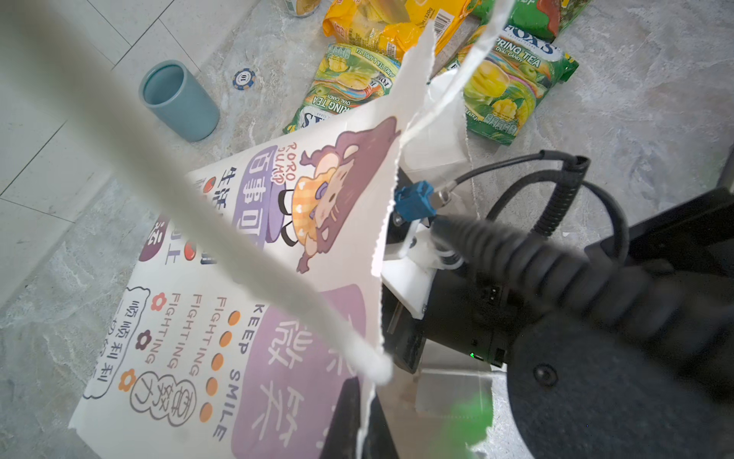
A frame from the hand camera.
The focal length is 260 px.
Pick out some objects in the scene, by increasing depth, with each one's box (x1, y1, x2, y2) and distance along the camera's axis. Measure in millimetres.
green candy bag: [442, 24, 578, 145], 320 mm
yellow snack bag: [323, 0, 477, 61], 355 mm
blue cup: [139, 60, 219, 142], 391 mm
blue poker chip: [233, 68, 255, 90], 433 mm

